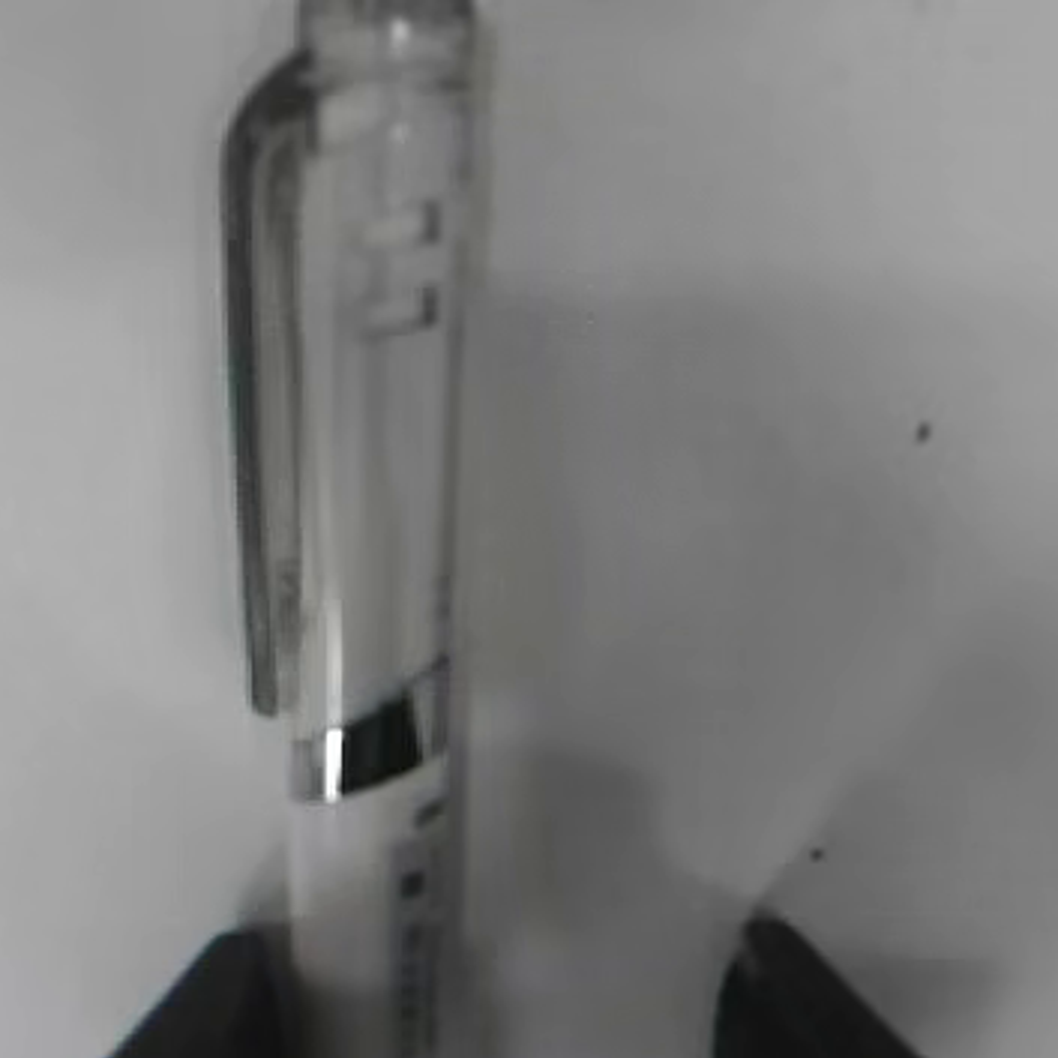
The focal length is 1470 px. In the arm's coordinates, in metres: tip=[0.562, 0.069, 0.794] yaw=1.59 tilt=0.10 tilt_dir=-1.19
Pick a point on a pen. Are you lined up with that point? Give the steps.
Pen: pixel (370, 753)
Spot straight below the gripper: (490, 969)
Gap right in the image ≈ -0.008 m
Gap up in the image ≈ 0.025 m
Image right, in the arm's axes = (cos(yaw), sin(yaw)) = (cos(1.59), sin(1.59)) = (-0.019, 1.000)
Image up, in the arm's axes = (-sin(yaw), cos(yaw)) = (-1.000, -0.019)
Move = gap right × image right + gap up × image up = -0.008 × (-0.019, 1.000) + 0.025 × (-1.000, -0.019) = (-0.025, -0.008) m
Target = tip + move = (0.562, 0.069) + (-0.025, -0.008) = (0.537, 0.061) m
Length of the move = √((-0.025)² + (-0.008)²) = 0.026 m
Lined up (within 0.02 m)? 0.026 ≥ 0.02, so no
